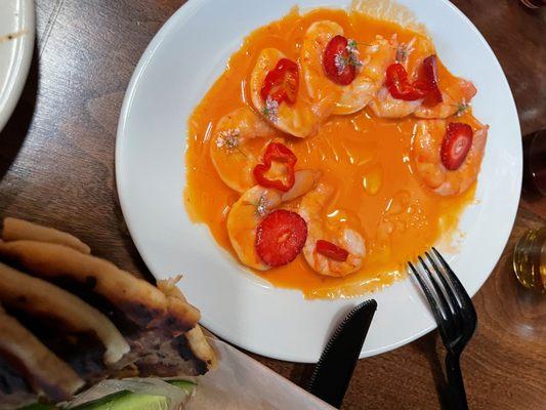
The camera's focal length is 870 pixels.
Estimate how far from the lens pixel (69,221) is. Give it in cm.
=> Looks like 51 centimetres.
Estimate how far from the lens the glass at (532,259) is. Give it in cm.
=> Looks like 58 centimetres.
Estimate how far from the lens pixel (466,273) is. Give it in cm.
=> Looks like 55 centimetres.
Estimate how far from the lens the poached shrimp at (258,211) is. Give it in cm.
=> Looks like 53 centimetres.
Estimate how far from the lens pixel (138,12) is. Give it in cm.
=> Looks like 52 centimetres.
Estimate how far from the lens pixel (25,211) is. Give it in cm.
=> Looks like 50 centimetres.
